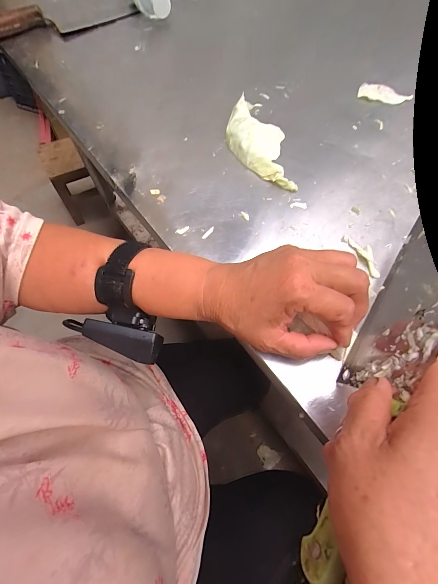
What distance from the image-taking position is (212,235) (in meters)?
0.32

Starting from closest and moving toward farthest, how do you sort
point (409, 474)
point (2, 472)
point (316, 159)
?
1. point (409, 474)
2. point (2, 472)
3. point (316, 159)

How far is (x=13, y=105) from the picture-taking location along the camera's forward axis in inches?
64.32

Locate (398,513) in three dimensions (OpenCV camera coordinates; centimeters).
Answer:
(7.4, 9.2, 11.9)

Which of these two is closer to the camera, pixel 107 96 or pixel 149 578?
pixel 149 578

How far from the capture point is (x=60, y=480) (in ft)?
0.65

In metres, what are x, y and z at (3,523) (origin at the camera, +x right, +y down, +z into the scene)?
(-0.110, 0.118, 0.147)

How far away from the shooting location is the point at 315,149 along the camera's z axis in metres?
0.39

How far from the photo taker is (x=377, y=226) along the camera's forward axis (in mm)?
334

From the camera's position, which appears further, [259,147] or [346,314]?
[259,147]

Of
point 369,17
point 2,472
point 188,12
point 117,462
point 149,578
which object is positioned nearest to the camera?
point 2,472

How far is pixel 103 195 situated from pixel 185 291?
3.259 feet

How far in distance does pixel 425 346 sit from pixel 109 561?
24.1 cm

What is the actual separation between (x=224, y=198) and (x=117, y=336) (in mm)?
194

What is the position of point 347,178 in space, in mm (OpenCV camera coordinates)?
(165, -145, 371)

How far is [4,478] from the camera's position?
162 millimetres

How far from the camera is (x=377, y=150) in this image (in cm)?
40.2

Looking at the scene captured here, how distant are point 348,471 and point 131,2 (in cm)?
78.6

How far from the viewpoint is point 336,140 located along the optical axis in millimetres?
406

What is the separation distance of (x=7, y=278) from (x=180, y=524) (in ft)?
1.00

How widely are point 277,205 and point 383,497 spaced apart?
0.946 ft

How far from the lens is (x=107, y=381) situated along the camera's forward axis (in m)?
0.29

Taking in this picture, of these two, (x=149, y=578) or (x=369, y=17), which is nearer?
(x=149, y=578)
